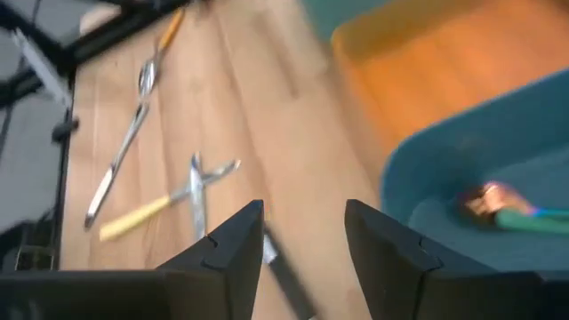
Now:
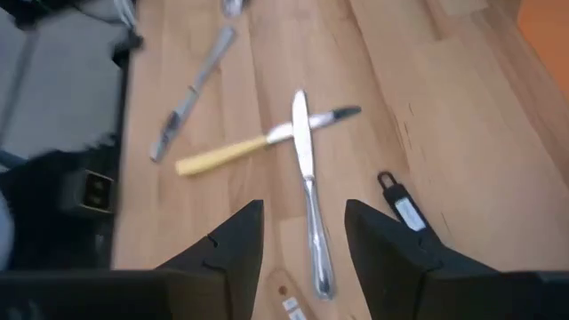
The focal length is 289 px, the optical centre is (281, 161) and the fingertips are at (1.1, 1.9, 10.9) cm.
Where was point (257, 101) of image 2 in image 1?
[164, 166]
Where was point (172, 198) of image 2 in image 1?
[100, 260]
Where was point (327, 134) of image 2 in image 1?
[215, 188]
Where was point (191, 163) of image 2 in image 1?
[115, 226]
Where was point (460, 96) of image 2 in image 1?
[310, 146]
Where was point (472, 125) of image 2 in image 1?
[319, 171]
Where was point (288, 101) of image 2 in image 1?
[187, 163]
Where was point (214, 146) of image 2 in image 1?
[131, 208]
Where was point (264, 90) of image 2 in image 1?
[170, 155]
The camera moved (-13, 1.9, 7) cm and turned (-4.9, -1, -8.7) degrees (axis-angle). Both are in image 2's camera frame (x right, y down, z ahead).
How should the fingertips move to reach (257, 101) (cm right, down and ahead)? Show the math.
Match in image 1: (164, 166)
Lens distortion: small
Corrected for the turn = (164, 166) rotated by (4.9, 1, 8.7) degrees = (172, 124)
Disparity in x = 172 - 257 = -85 px
Pixels from centre = 172 - 281 = -109 px
Depth = (focal length × move right - pixels from centre × move ahead) / disparity = (289 × (-13) - (-109) × 7) / (-85) = (-3757 - (-763)) / (-85) = -2994 / (-85) = 35.2 cm
Right of the camera = (x - centre x) × depth / focal length = (257 - 281) × 35.2 / 289 = -2.9 cm
Down from the camera = (y - centre y) × depth / focal length = (101 - 161) × 35.2 / 289 = -7.3 cm
From the fingertips = (right, down, depth) - fingertips = (-2.9, -7.3, 35.2) - (1.1, 1.9, 10.9) = (-4.0, -9.2, 24.3) cm
Is that point where the fingertips would close? no
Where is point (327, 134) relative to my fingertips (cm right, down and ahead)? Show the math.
Match in image 1: (215, 188)
Lens distortion: small
Corrected for the turn = (215, 188) rotated by (4.9, 1, 8.7) degrees = (219, 153)
Disparity in x = 219 - 327 = -108 px
Pixels from centre = 219 - 281 = -62 px
Depth = (focal length × move right - pixels from centre × move ahead) / disparity = (289 × (-13) - (-62) × 7) / (-108) = (-3757 - (-434)) / (-108) = -3323 / (-108) = 30.8 cm
Right of the camera = (x - centre x) × depth / focal length = (327 - 281) × 30.8 / 289 = 4.9 cm
Down from the camera = (y - centre y) × depth / focal length = (134 - 161) × 30.8 / 289 = -2.9 cm
From the fingertips = (right, down, depth) - fingertips = (4.9, -2.9, 30.8) - (1.1, 1.9, 10.9) = (3.8, -4.8, 19.9) cm
Is that point where the fingertips would close? no
